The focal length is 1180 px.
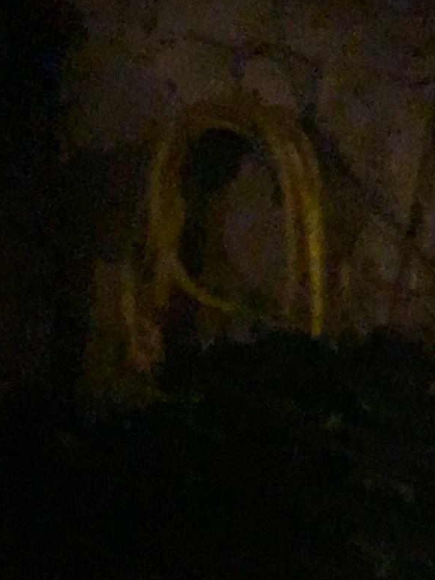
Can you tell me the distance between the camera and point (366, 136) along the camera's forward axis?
2.05m

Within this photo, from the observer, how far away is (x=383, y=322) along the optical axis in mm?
2118

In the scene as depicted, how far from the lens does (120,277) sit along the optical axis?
8.34ft

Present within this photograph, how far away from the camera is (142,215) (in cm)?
247

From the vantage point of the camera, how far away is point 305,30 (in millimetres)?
2061

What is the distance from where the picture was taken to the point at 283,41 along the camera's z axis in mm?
2089
